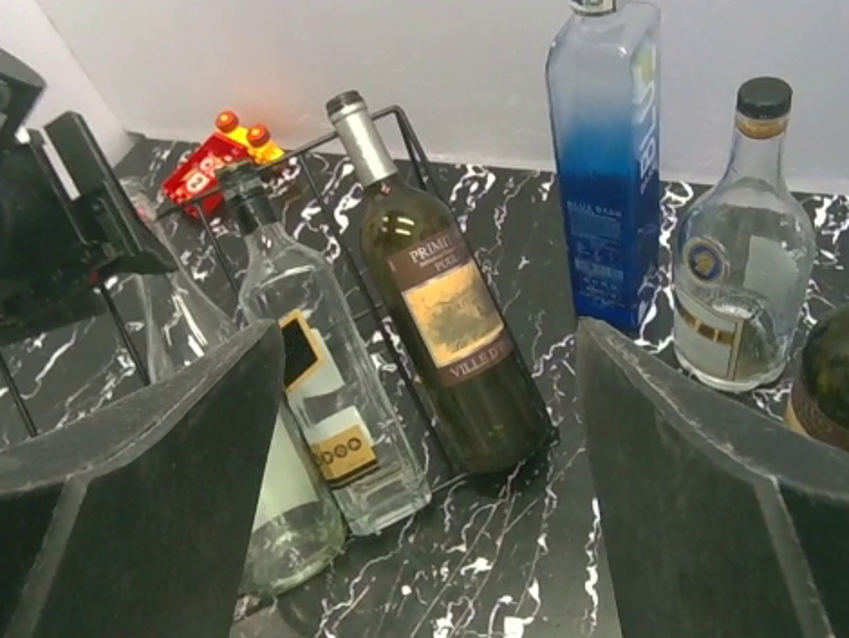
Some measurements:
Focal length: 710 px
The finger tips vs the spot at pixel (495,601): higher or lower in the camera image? higher
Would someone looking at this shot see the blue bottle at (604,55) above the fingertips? yes
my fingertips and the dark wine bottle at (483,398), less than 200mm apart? no
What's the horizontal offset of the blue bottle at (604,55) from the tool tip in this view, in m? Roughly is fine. right 0.10m
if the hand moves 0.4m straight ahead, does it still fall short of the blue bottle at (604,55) no
